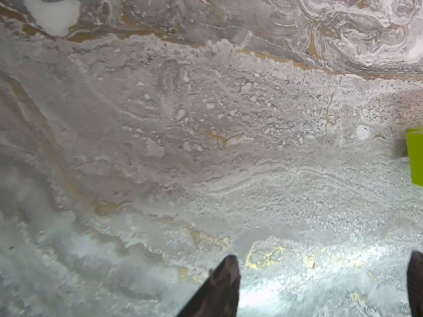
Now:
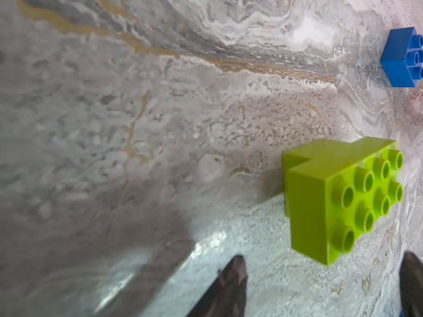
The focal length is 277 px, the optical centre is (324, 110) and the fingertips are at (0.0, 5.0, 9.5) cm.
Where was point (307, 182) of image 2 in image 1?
[416, 138]
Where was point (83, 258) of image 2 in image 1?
[312, 163]
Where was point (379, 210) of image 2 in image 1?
out of view
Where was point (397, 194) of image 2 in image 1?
out of view
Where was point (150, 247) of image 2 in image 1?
[336, 167]
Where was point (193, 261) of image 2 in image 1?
[356, 182]
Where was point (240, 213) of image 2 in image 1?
[380, 162]
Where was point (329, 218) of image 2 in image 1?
out of view
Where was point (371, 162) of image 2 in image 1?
out of view
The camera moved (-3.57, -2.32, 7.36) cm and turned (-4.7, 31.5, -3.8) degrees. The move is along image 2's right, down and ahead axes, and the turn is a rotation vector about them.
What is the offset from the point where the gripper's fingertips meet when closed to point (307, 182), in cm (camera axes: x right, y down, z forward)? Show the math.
Match in image 1: (416, 138)
Lens distortion: small
With the camera's turn undone = (416, 138) rotated by (4.7, -31.5, 3.8) degrees = (258, 115)
Parallax in y = 115 - 182 = -67 px
Pixels from centre = 115 - 110 = 5 px
Depth = (focal length · move down - pixels from centre · move ahead) / parallax = (277 · (-2.32) - 5 · 7.36) / (-67) = (-642.64 - 36.8) / (-67) = -679.44 / (-67) = 10.1 cm
Right of the camera = (x - centre x) · depth / focal length = (307 - 324) · 10.1 / 277 = -0.6 cm
Down from the camera = (y - centre y) · depth / focal length = (182 - 110) · 10.1 / 277 = 2.6 cm
Offset = (right, down, depth) - fingertips = (-0.6, 2.6, 10.1) - (0.0, 5.0, 9.5) = (-0.6, -2.4, 0.6) cm
Between the fingers? no
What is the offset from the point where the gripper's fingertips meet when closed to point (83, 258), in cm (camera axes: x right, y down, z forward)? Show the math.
Match in image 1: (312, 163)
Lens distortion: small
With the camera's turn undone = (312, 163) rotated by (4.7, -31.5, 3.8) degrees = (135, 141)
Parallax in y = 141 - 258 = -117 px
Pixels from centre = 141 - 110 = 31 px
Depth = (focal length · move down - pixels from centre · move ahead) / parallax = (277 · (-2.32) - 31 · 7.36) / (-117) = (-642.64 - 228.16) / (-117) = -870.8 / (-117) = 7.4 cm
Right of the camera ≈ -6.5 cm
Down from the camera ≈ 3.7 cm
Offset = (right, down, depth) - fingertips = (-6.5, 3.7, 7.4) - (0.0, 5.0, 9.5) = (-6.5, -1.3, -2.1) cm
Between the fingers? no
